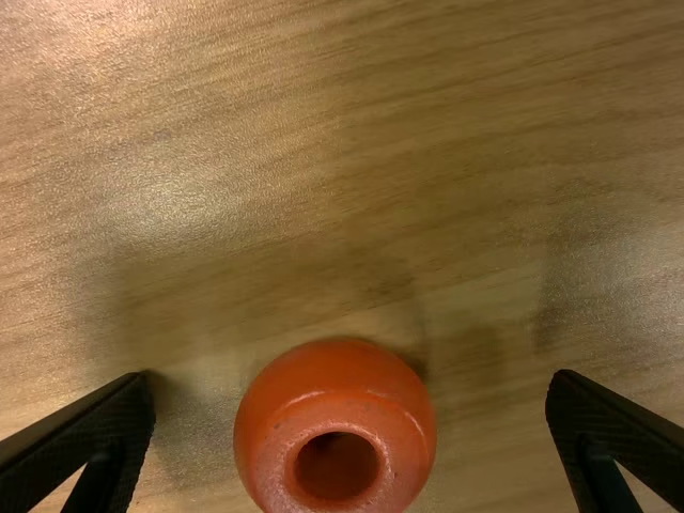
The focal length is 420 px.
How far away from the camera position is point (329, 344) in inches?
3.66

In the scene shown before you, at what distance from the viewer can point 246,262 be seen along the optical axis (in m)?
0.089

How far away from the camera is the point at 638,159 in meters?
0.091

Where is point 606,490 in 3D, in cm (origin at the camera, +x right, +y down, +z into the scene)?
(4.1, 3.7, 6.4)

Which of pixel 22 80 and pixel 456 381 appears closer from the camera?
pixel 22 80

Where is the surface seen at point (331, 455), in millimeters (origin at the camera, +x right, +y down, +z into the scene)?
(-3, 46, 94)

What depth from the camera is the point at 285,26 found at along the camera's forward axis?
0.253 feet

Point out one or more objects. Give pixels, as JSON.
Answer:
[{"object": "orange ring", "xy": [374, 410]}]

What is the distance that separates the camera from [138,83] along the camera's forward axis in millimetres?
78

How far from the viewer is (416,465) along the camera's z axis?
0.277 feet

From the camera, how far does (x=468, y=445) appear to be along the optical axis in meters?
0.109

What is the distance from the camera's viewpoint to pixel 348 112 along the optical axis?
0.083m

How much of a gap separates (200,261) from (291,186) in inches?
0.99

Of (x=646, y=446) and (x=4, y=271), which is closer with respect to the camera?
(x=646, y=446)

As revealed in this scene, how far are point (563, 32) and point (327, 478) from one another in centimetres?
10.4

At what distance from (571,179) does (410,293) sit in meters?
0.043

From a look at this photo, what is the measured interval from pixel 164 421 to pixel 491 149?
0.319 ft
